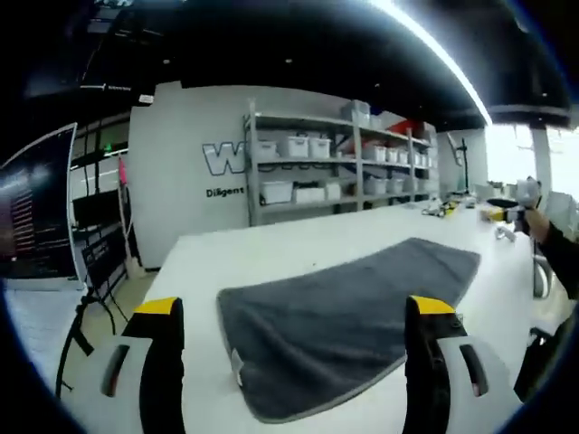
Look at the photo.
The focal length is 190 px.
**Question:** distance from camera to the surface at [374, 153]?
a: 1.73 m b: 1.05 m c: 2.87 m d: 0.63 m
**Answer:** c

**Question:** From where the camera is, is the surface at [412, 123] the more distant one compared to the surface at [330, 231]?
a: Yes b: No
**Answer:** a

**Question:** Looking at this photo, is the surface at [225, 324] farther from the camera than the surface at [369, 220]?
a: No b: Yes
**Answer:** a

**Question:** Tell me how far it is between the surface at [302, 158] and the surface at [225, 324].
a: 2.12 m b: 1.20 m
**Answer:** a

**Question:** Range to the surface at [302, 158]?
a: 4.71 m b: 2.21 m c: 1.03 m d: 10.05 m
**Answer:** b

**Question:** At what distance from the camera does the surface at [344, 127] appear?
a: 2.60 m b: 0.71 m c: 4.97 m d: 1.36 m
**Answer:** a

